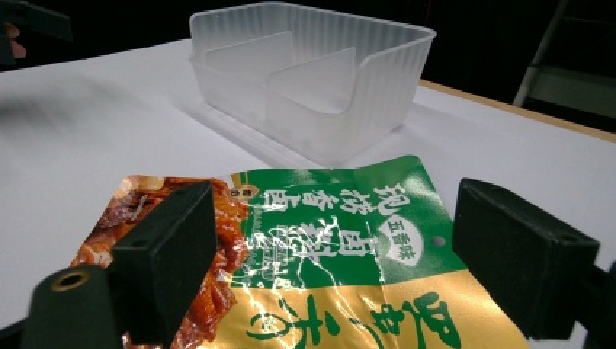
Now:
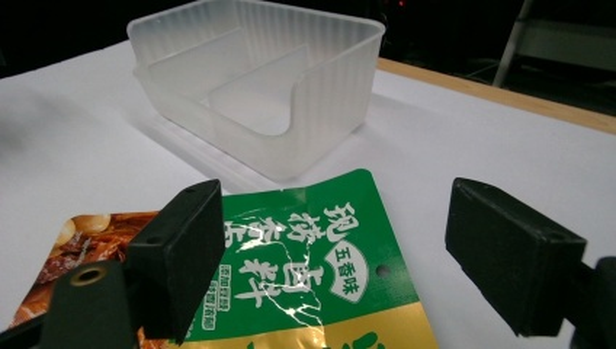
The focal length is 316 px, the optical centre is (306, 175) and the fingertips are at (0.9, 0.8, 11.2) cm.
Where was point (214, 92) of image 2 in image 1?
[272, 75]
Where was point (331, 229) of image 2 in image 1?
[383, 204]
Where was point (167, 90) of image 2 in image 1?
[224, 74]
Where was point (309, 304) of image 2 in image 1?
[366, 266]
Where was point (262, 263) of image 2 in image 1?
[317, 228]
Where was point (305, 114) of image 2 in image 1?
[362, 99]
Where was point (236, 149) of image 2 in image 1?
[284, 132]
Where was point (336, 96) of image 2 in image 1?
[388, 89]
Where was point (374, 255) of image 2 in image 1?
[428, 228]
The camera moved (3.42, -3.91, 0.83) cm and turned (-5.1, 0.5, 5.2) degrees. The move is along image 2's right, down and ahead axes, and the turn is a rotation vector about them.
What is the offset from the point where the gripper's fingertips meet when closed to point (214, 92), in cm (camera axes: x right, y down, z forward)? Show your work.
In image 1: (272, 75)
Lens distortion: small
Without the rotation = (272, 75) rotated by (5.1, -0.5, -5.2) degrees = (258, 47)
Shift in y = 47 − 92 = -45 px
Pixels from centre = 47 − 175 = -128 px
Depth = (focal length × move down − pixels from centre × move ahead) / shift = (316 × (-3.91) − (-128) × 0.83) / (-45) = (-1235.56 − (-106.24)) / (-45) = -1129.32 / (-45) = 25.1 cm
Right of the camera = (x − centre x) × depth / focal length = (214 − 306) × 25.1 / 316 = -7.3 cm
Down from the camera = (y − centre y) × depth / focal length = (92 − 175) × 25.1 / 316 = -6.6 cm
Offset = (right, down, depth) − fingertips = (-7.3, -6.6, 25.1) − (0.9, 0.8, 11.2) = (-8.2, -7.4, 13.9) cm
Between the fingers? no
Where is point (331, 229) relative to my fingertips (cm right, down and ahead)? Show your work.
In image 1: (383, 204)
Lens distortion: small
Without the rotation = (383, 204) rotated by (5.1, -0.5, -5.2) degrees = (381, 169)
Shift in y = 169 − 229 = -60 px
Pixels from centre = 169 − 175 = -6 px
Depth = (focal length × move down − pixels from centre × move ahead) / shift = (316 × (-3.91) − (-6) × 0.83) / (-60) = (-1235.56 − (-4.98)) / (-60) = -1230.58 / (-60) = 20.5 cm
Right of the camera = (x − centre x) × depth / focal length = (331 − 306) × 20.5 / 316 = 1.6 cm
Down from the camera = (y − centre y) × depth / focal length = (229 − 175) × 20.5 / 316 = 3.5 cm
Offset = (right, down, depth) − fingertips = (1.6, 3.5, 20.5) − (0.9, 0.8, 11.2) = (0.7, 2.7, 9.3) cm
Between the fingers? no
